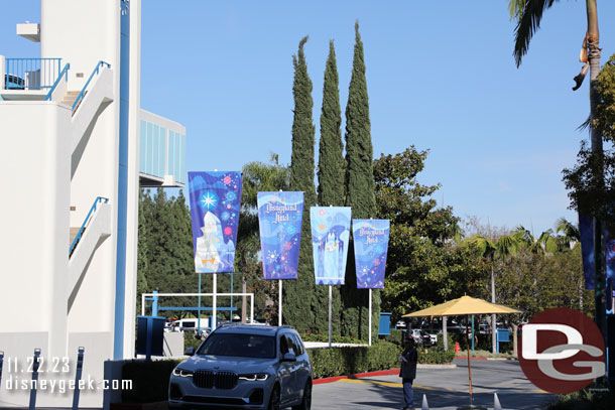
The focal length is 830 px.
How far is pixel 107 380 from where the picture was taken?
1855 cm

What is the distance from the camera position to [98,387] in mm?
21281

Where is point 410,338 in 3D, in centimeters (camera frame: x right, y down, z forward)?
(264, 342, 2116)

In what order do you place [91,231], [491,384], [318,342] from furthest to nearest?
[318,342] → [491,384] → [91,231]

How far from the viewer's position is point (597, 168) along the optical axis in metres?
20.3

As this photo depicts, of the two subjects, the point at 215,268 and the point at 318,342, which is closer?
the point at 215,268

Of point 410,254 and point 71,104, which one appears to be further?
point 410,254

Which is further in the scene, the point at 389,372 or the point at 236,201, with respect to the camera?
the point at 389,372

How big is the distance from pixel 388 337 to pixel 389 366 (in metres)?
12.0

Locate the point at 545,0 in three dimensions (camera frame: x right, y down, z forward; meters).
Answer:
(6.88, -5.91, 23.95)

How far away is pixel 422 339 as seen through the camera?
65.4m

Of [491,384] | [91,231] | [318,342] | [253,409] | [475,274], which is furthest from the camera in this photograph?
[475,274]

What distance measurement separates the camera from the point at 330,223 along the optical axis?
3316 cm

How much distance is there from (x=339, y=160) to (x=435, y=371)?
1405 centimetres

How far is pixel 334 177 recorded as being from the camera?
48.2m

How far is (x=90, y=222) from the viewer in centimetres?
2555

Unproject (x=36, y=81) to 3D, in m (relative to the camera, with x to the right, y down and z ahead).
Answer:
(-9.06, -4.15, 27.78)

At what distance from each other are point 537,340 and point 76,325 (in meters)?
23.6

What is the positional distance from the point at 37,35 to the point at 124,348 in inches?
506

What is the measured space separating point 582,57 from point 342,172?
25.9m

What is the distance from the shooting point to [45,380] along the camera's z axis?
794 inches

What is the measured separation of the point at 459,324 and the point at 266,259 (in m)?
45.2

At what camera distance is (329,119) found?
49.2 m
